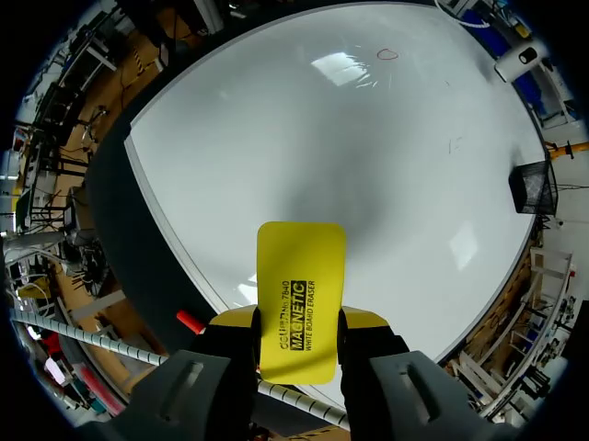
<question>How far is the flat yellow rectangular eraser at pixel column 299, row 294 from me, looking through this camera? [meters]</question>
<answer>roughly 0.093 meters</answer>
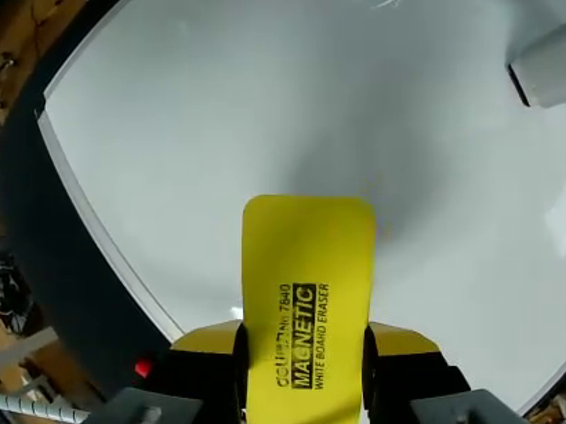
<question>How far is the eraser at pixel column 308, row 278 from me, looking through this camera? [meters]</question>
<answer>roughly 0.095 meters</answer>
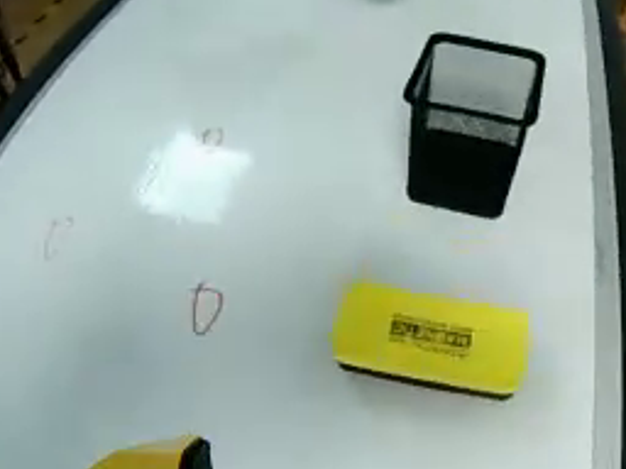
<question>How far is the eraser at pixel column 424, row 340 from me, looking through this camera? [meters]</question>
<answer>roughly 0.277 meters</answer>
